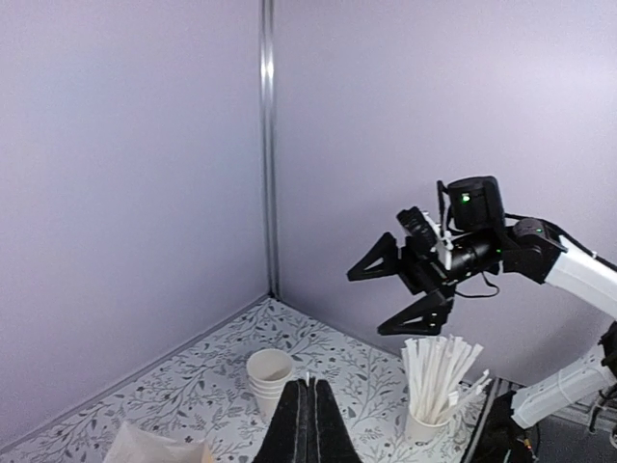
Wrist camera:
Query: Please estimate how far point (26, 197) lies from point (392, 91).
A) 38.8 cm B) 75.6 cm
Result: B
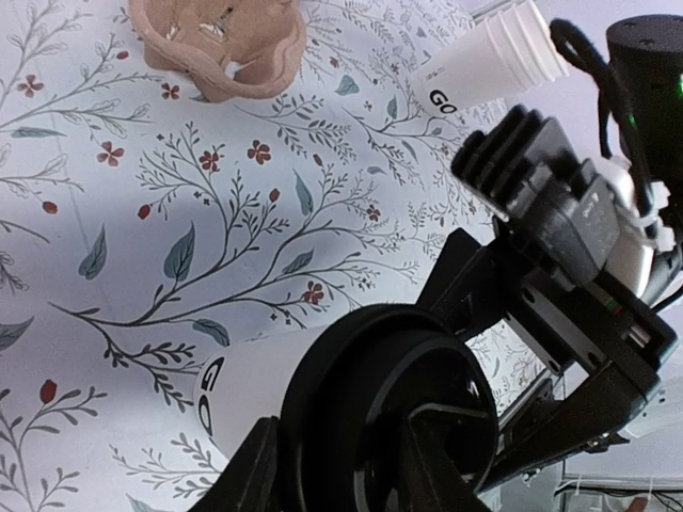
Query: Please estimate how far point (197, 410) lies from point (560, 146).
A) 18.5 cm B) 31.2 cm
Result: A
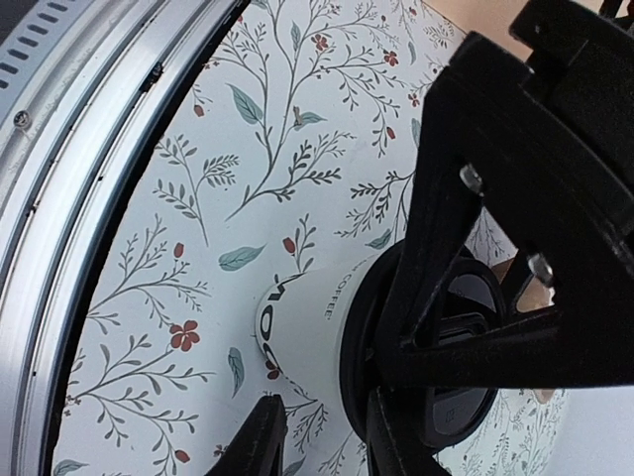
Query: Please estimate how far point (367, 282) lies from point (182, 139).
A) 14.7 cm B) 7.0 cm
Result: A
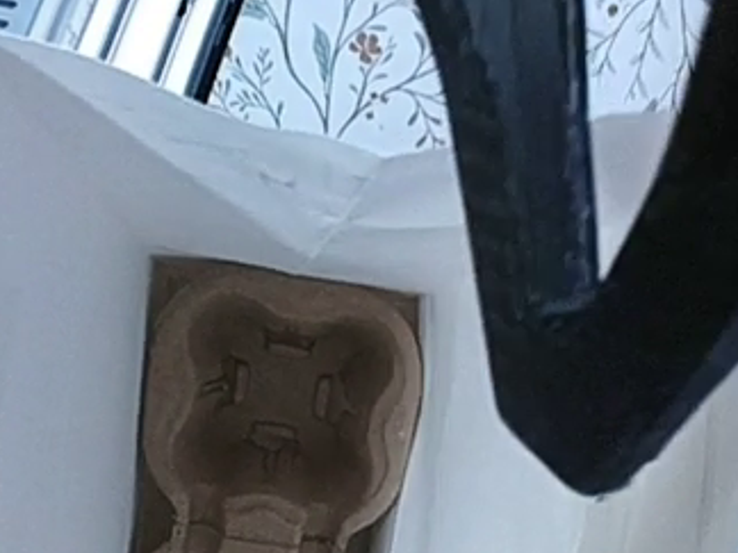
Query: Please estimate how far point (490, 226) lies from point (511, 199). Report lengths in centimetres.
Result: 0.4 cm.
